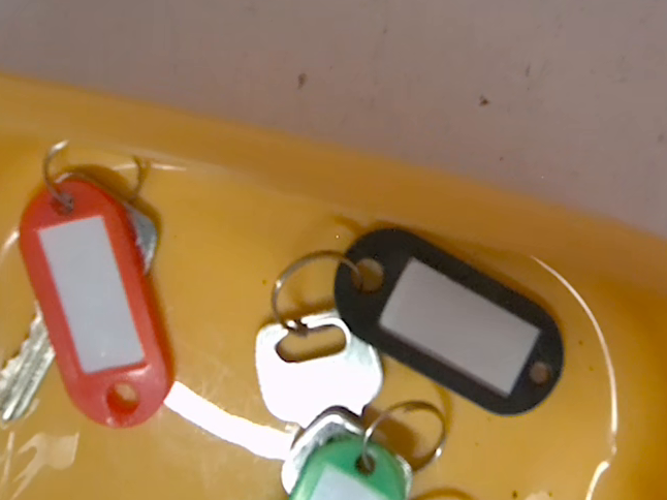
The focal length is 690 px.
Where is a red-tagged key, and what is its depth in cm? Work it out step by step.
Position in the image: (78, 241)
Endpoints: (60, 179), (127, 426)
Apparent span = √((127 − 60)² + (426 − 179)²) = 256 px
Real span ≈ 5.0 cm
Depth = focal length × real span ÷ apparent span = 690 × 5.0 ÷ 256 = 13.5 cm
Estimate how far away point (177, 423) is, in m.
0.147
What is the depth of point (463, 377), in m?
0.140
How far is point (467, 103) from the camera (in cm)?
13.6
